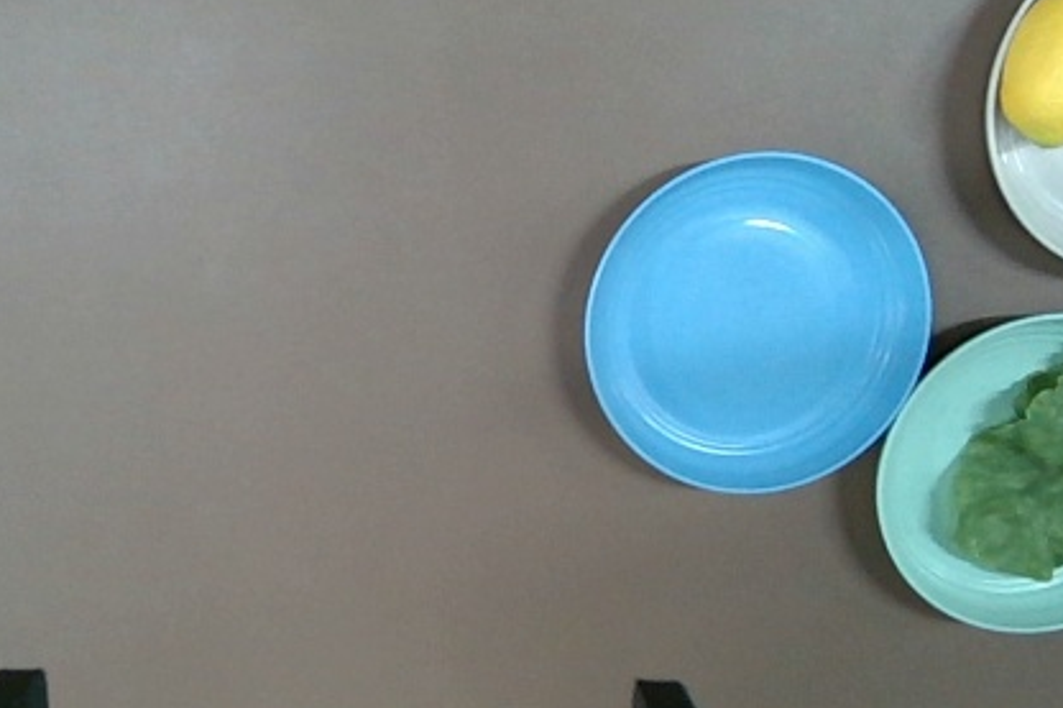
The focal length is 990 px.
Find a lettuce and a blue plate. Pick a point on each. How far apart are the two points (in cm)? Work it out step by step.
Lettuce: pixel (1041, 481), depth ≈ 59.0 cm
Blue plate: pixel (757, 328), depth ≈ 58.1 cm
Difference across the image ≈ 19.8 cm
Depth difference = 59.0 - 58.1 = 0.9 cm
Straight-line distance = √(difference across the image² + depth difference²) = √(19.8² + 0.9²) = 19.8 cm
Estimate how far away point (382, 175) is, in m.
0.575
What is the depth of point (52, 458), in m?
0.613
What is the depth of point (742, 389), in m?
0.588
